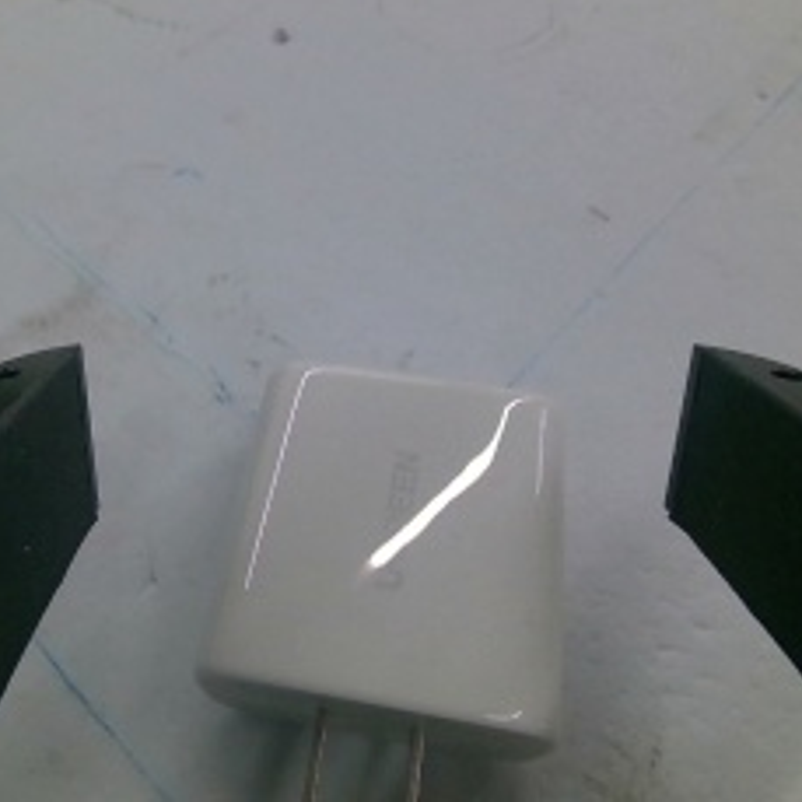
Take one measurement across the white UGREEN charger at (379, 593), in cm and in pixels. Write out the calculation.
Physical span ≈ 5.2 cm
Edges: (379, 372), (379, 726)
Span in pixels = 726 - 372 = 354 px
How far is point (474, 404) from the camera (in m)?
0.12
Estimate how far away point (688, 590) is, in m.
0.13
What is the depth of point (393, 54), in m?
0.21
